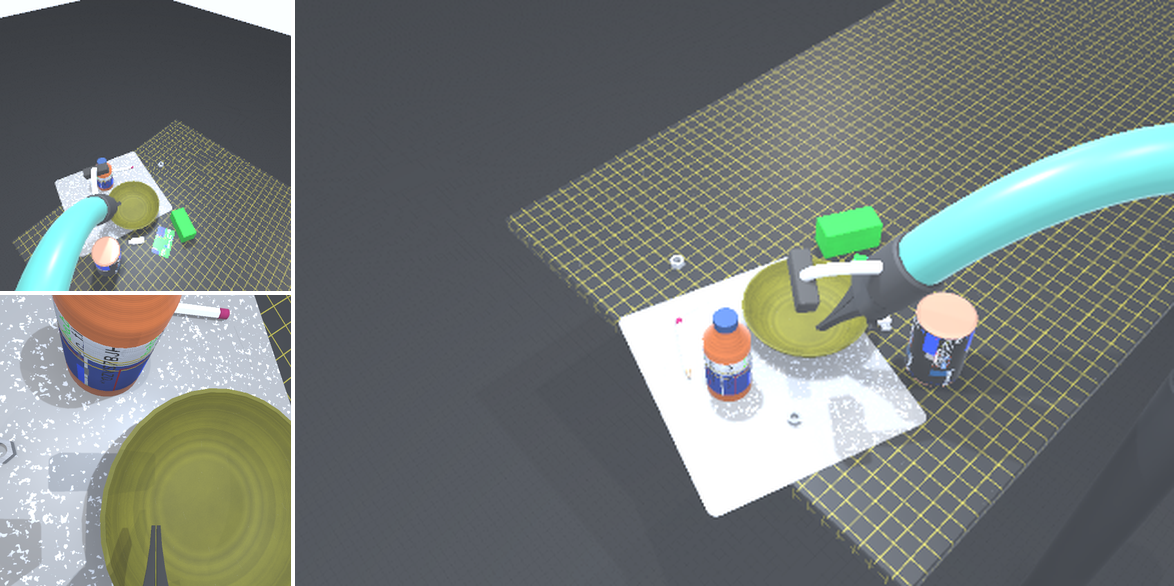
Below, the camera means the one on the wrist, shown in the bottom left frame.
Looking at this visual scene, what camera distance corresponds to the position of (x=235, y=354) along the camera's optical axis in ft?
0.745

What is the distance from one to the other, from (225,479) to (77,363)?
0.150 m

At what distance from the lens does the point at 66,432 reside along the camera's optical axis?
0.183 metres

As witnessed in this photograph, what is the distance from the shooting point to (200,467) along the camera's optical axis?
0.202 metres

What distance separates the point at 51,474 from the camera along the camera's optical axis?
0.178m

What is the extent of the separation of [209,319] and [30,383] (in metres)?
0.170

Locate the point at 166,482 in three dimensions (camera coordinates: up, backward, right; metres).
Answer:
(-0.034, -0.193, 0.017)

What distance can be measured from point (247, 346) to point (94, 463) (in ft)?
0.607

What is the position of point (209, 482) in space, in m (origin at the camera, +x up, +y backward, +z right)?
(-0.036, -0.202, 0.055)

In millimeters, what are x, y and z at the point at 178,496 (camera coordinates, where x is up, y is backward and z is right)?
(-46, -194, 27)

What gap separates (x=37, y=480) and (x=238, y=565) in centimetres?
17.3

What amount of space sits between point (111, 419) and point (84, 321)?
9.8cm

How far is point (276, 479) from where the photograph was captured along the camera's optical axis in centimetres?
20.4

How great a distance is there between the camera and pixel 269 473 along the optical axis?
20.6cm

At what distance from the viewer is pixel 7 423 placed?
0.175m

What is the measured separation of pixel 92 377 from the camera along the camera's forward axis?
0.157 m

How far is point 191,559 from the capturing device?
0.191 m

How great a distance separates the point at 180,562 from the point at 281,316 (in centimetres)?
26.4
